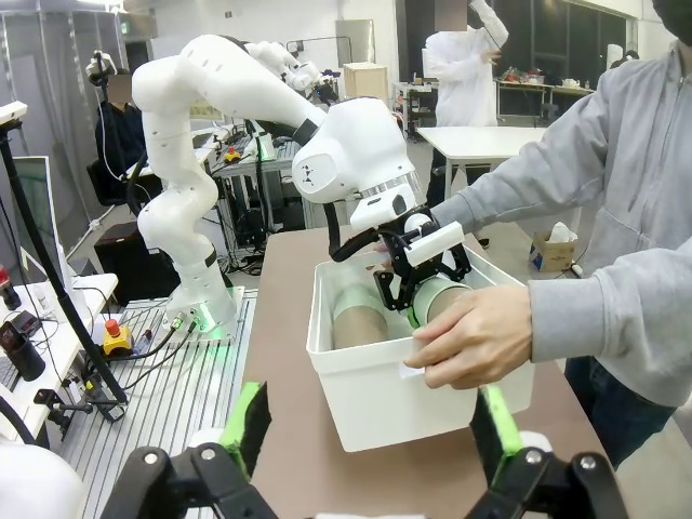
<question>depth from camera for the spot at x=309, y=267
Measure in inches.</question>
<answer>40.5 inches</answer>
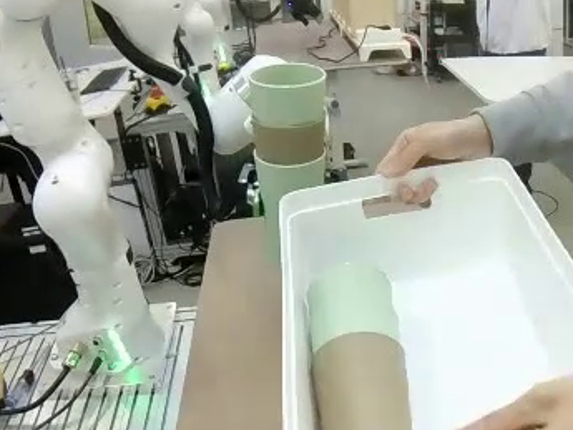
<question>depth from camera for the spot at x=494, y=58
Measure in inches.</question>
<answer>82.0 inches</answer>
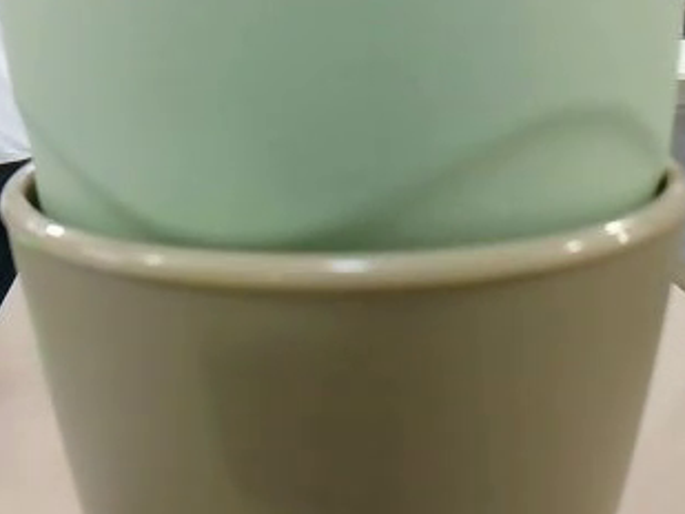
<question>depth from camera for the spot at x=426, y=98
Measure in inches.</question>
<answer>2.5 inches</answer>
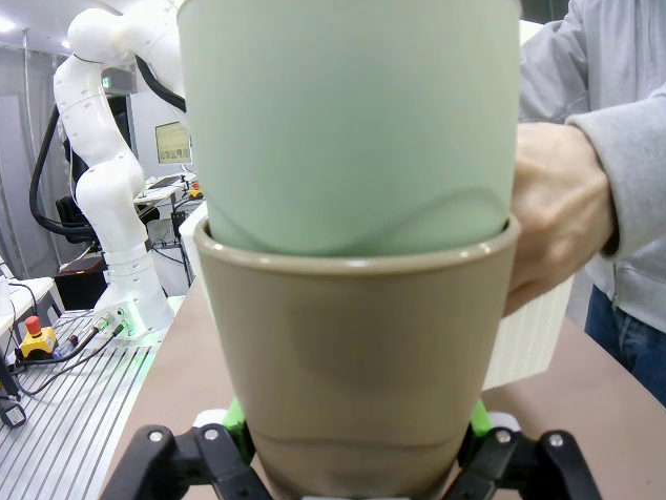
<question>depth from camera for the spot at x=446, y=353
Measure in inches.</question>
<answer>2.8 inches</answer>
